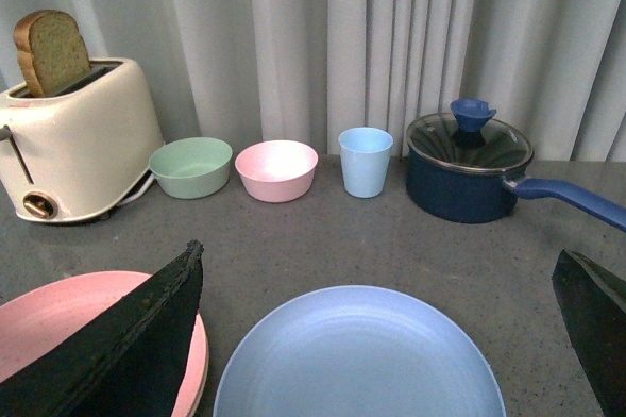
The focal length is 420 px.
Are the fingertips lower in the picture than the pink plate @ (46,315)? No.
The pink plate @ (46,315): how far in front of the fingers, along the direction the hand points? Around 19.8 centimeters forward.
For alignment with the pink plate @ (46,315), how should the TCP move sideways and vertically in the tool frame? 28.9 centimeters left and 25.3 centimeters down in the gripper's frame.
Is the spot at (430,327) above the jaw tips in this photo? No.
